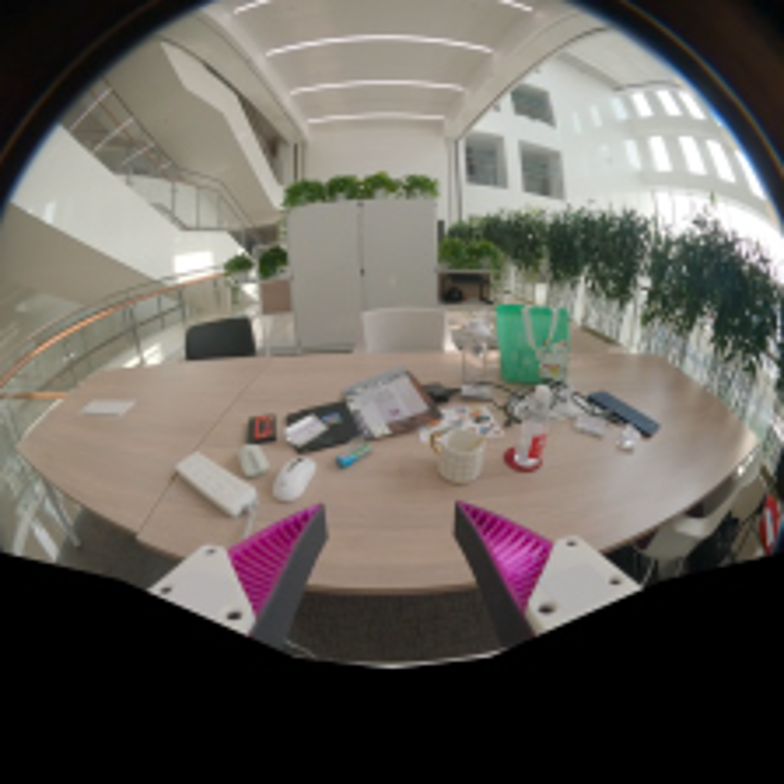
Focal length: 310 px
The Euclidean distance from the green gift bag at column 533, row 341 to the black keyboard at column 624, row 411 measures 14.9 in.
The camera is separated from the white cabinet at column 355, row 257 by 115.8 in.
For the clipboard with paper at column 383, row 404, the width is 7.9 in.
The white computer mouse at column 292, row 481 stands 1.6 in high.
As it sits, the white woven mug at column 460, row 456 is 3.0 in tall.
